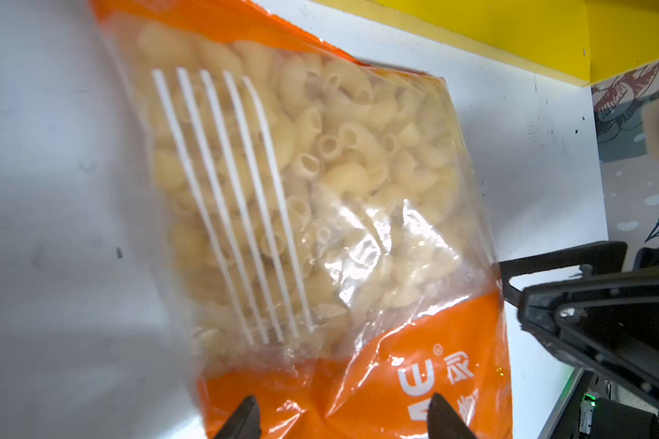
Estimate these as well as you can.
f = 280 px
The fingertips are five centimetres off the table.
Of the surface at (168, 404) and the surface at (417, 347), the surface at (417, 347) is higher.
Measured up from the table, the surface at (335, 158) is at four centimetres.
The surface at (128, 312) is zero centimetres above the table.
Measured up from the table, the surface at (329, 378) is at three centimetres.
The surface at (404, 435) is five centimetres above the table.
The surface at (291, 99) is four centimetres above the table.
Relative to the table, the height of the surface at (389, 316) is four centimetres.
